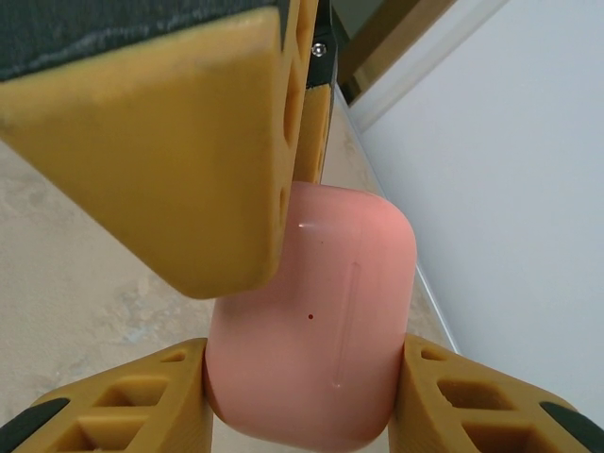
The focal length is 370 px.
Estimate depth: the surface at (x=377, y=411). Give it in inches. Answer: 3.2 inches.
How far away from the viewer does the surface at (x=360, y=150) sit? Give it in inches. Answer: 24.8 inches.
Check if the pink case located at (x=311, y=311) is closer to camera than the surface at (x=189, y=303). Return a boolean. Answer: True
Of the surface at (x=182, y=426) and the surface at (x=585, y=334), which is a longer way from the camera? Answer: The surface at (x=585, y=334).
